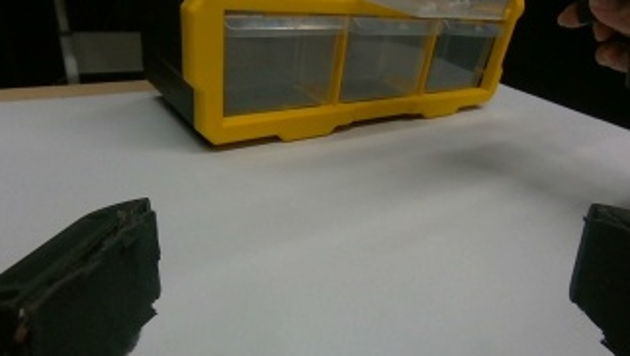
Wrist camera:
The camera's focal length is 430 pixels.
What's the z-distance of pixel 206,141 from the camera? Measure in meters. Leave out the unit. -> 0.367
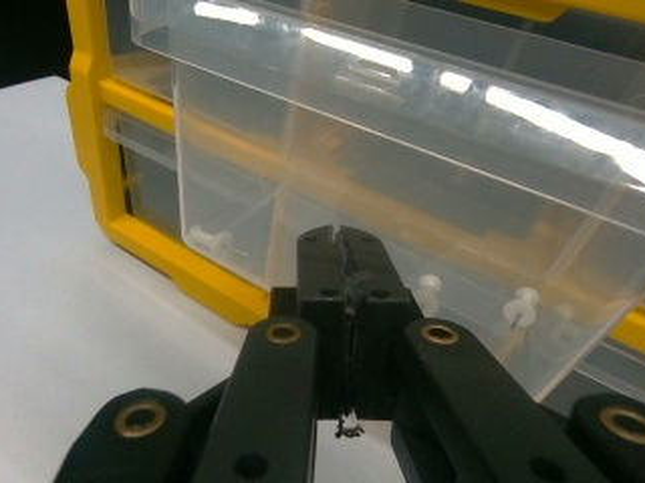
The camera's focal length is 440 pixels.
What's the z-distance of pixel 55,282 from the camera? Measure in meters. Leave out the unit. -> 0.268
